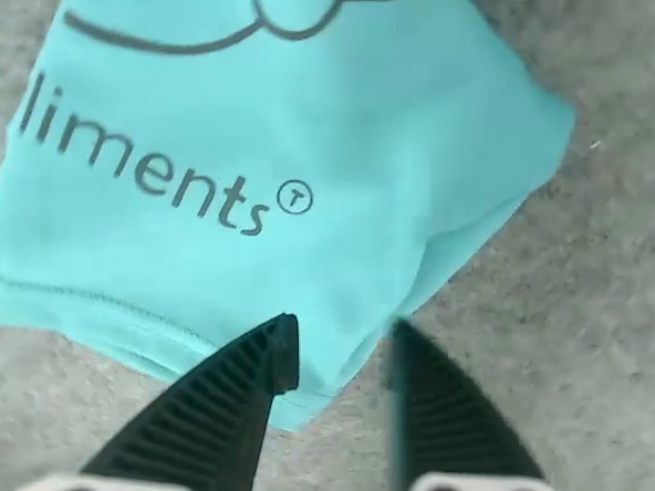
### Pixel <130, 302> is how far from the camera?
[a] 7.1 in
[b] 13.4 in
[a]

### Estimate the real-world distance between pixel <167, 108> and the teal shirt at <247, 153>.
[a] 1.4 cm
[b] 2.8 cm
[b]

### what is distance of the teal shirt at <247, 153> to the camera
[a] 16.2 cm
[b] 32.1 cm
[a]

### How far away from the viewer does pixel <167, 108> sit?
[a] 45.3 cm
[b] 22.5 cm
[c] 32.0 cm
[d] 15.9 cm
[d]

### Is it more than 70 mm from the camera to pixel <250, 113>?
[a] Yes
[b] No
[a]

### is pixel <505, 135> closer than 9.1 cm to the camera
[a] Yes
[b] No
[b]

